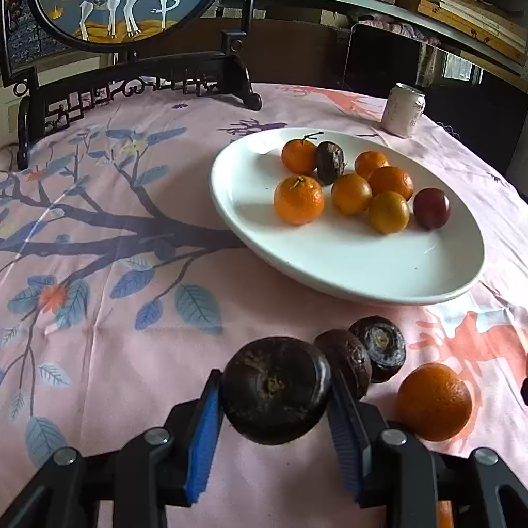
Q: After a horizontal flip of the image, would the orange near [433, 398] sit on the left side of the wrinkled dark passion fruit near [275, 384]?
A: yes
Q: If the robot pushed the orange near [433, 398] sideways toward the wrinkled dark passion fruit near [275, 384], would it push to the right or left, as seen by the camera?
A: left
